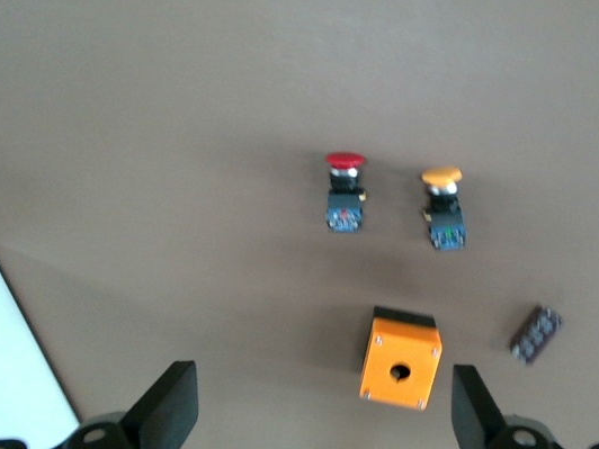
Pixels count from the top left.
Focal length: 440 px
> I'd like to know the width of the orange box at (405, 344).
73mm.
> what is distance of the orange box at (405, 344) to the camera
444mm.
> Could you tell me how far apart the yellow-capped button at (438, 178) and the orange box at (405, 344) really are?
172mm.
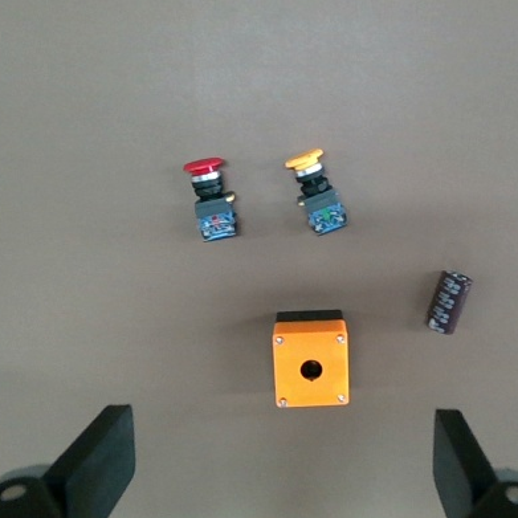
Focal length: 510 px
> what is distance of the red-capped button at (206, 166) to the camera
489mm.
> Could you tell me how far apart the orange box at (309, 338) and the red-capped button at (206, 166) really are?
193mm.
